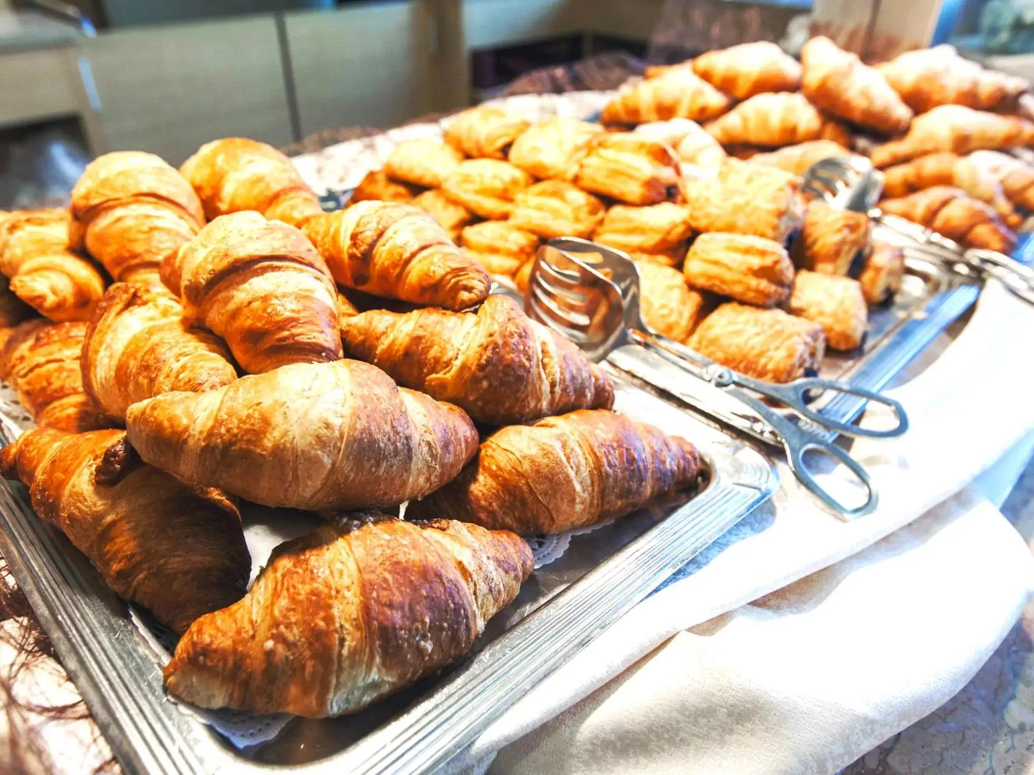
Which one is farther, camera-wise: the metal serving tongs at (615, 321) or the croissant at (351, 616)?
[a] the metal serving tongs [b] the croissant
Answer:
[a]
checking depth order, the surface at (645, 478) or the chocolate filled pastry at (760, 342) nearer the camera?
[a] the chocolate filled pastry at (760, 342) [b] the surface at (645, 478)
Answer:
[b]
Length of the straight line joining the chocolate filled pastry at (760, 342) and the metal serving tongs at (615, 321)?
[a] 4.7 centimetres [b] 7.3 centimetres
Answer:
[b]
